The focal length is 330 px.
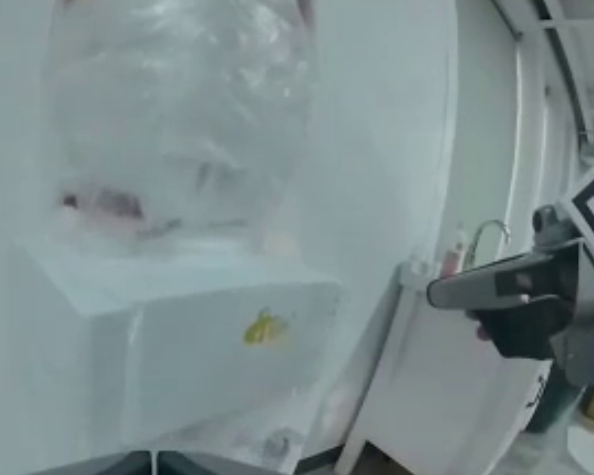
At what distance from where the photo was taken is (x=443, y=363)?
1039 millimetres

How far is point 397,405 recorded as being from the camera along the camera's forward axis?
113.2 cm

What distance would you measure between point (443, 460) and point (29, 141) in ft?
4.51

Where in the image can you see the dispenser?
(181,319)

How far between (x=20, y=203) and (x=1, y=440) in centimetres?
49.1

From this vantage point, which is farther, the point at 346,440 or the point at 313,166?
the point at 346,440

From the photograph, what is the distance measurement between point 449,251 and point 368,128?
1.583ft

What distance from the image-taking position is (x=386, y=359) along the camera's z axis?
1181mm

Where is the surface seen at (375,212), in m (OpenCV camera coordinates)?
(0.219, -0.071, 0.996)

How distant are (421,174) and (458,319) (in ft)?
1.50

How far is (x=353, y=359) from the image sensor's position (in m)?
1.09

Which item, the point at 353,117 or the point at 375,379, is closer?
the point at 353,117

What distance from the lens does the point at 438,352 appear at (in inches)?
41.42

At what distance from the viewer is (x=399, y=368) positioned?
114.4 cm

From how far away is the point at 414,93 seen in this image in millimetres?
1065

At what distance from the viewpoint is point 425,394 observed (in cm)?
107.3

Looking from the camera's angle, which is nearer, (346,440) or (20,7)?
(20,7)

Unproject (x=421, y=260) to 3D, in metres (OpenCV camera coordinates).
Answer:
(0.426, 0.071, 1.203)
